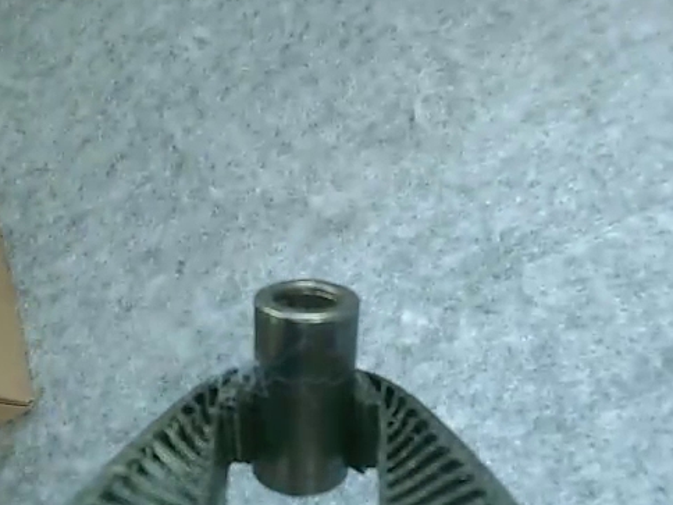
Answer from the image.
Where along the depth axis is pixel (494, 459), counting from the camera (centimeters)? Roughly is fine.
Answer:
16 cm
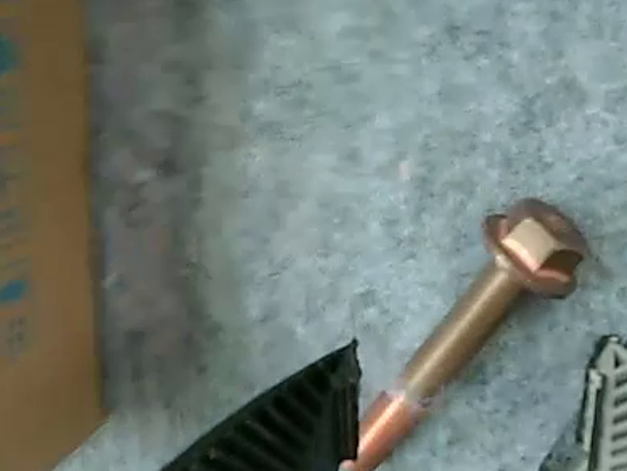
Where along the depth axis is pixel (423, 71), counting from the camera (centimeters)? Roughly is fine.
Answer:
14 cm
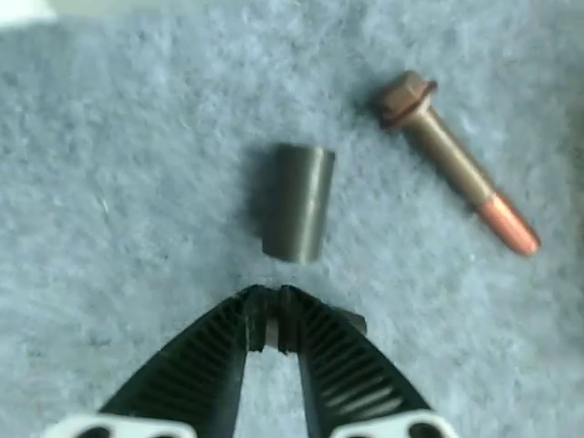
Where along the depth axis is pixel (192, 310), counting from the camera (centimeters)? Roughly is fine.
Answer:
13 cm
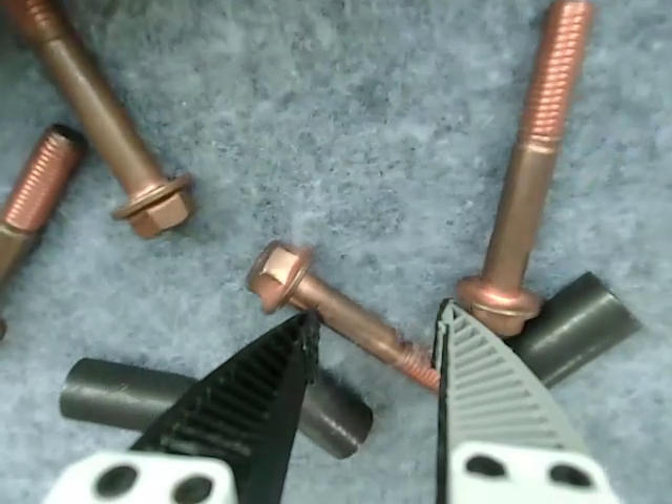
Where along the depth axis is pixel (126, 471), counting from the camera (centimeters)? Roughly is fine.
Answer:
8 cm
